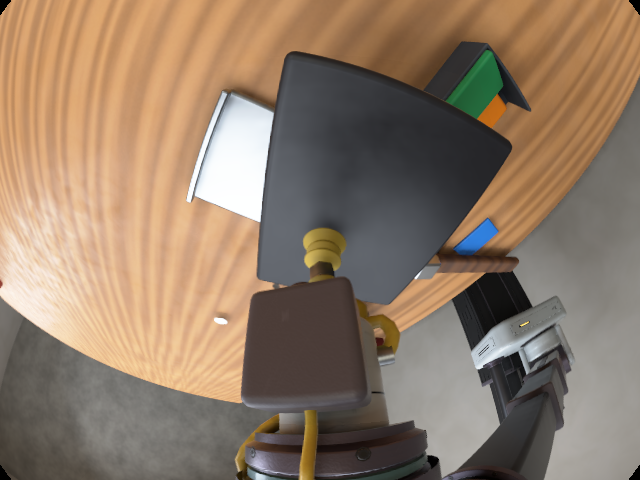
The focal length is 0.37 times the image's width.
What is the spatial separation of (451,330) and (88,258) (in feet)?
7.757

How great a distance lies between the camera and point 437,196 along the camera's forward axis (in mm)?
105

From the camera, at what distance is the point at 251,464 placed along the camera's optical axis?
0.044m

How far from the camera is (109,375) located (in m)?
1.638

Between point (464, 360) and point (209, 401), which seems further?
point (209, 401)

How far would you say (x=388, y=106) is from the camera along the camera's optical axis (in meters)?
0.078

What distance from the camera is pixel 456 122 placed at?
0.254 ft

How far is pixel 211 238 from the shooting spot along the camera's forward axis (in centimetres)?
22.8

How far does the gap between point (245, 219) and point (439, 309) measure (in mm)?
2309

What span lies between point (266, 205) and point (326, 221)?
32 millimetres

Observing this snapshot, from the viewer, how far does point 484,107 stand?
12.4cm

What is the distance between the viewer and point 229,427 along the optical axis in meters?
2.076

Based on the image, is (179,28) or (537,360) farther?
(537,360)

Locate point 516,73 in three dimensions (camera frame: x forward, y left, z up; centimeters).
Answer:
(11.5, -16.9, 14.3)

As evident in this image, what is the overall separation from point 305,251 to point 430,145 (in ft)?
0.300

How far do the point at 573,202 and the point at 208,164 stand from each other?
2267 mm

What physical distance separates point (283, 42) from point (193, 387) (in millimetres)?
1288

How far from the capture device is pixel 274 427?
66mm

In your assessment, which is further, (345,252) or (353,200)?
(345,252)

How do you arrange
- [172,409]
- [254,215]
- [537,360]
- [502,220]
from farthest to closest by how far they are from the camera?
[172,409] → [537,360] → [502,220] → [254,215]

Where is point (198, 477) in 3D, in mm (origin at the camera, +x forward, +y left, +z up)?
(1406, 1365, -2668)

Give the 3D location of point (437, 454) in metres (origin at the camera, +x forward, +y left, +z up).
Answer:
(1.275, -1.039, -1.896)

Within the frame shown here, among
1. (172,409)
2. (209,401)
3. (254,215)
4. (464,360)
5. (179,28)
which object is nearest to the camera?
(179,28)
